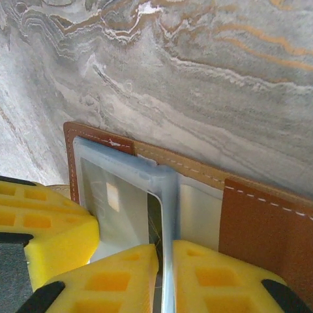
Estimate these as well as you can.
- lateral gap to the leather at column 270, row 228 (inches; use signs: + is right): +1
